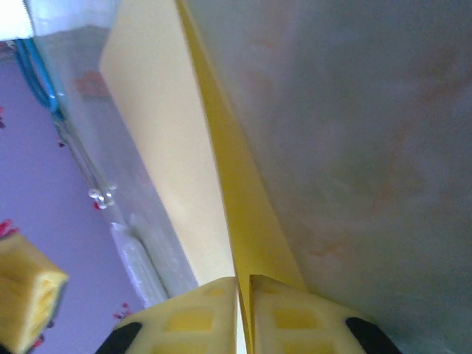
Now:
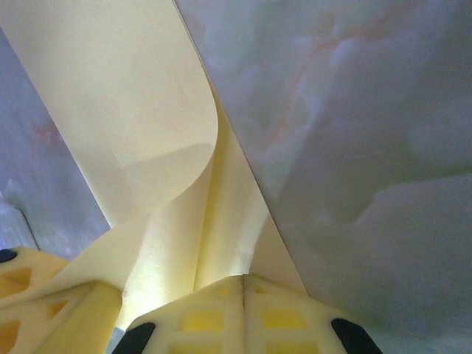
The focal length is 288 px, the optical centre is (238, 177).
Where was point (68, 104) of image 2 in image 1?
[163, 161]
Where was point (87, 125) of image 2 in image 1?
[179, 179]
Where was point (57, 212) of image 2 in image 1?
[167, 249]
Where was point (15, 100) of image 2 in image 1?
[126, 156]
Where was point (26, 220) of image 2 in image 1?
[146, 251]
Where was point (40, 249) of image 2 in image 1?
[159, 276]
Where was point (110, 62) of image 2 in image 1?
[190, 124]
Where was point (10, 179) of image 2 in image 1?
[132, 213]
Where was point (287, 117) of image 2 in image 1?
[395, 187]
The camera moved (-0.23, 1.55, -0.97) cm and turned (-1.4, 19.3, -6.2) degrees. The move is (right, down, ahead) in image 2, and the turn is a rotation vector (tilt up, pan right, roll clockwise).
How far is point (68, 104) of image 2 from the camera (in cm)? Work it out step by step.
Same point in image 1: (163, 161)
Lens distortion: small
Without the rotation = (163, 161) rotated by (1.4, -19.3, 6.2) degrees = (48, 135)
Shift in y = 135 - 104 = 31 px
Pixels from centre = 135 - 177 = -42 px
Depth = (focal length * move down - pixels from centre * move ahead) / shift = (288 * 1.55 - (-42) * (-0.97)) / 31 = (446.4 - 40.74) / 31 = 405.66 / 31 = 13.1 cm
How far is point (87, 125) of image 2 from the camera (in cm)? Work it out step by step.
Same point in image 1: (179, 179)
Lens distortion: small
Without the rotation = (179, 179) rotated by (1.4, -19.3, 6.2) degrees = (67, 159)
Shift in y = 159 - 125 = 34 px
Pixels from centre = 159 - 177 = -18 px
Depth = (focal length * move down - pixels from centre * move ahead) / shift = (288 * 1.55 - (-18) * (-0.97)) / 34 = (446.4 - 17.46) / 34 = 428.94 / 34 = 12.6 cm
